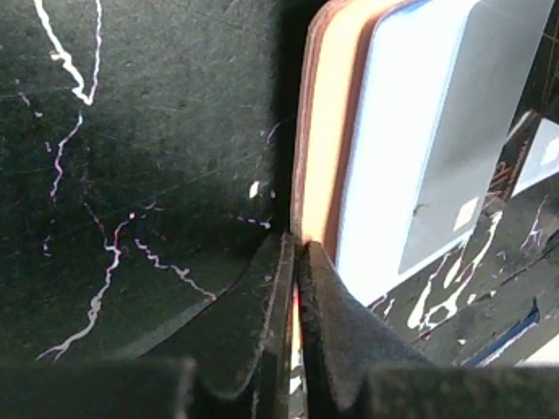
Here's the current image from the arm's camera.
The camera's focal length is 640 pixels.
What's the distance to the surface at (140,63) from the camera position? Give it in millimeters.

96

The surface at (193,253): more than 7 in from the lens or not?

no

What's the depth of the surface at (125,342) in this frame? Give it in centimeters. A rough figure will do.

14

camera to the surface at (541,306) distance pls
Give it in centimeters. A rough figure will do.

38

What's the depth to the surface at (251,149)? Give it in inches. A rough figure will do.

5

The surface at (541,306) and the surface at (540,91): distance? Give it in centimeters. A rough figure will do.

25

